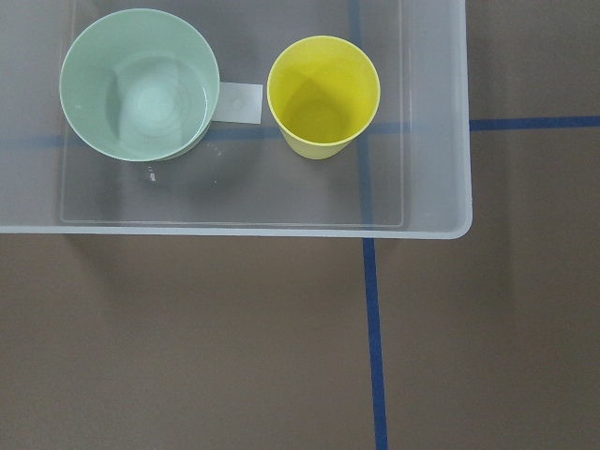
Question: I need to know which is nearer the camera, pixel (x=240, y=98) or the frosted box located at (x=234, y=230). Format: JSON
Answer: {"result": "frosted box located at (x=234, y=230)"}

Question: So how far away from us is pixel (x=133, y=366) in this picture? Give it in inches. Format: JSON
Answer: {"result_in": 14.0}

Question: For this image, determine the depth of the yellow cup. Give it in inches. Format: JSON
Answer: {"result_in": 14.2}

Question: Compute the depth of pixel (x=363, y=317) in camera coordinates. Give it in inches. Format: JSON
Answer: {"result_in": 14.4}

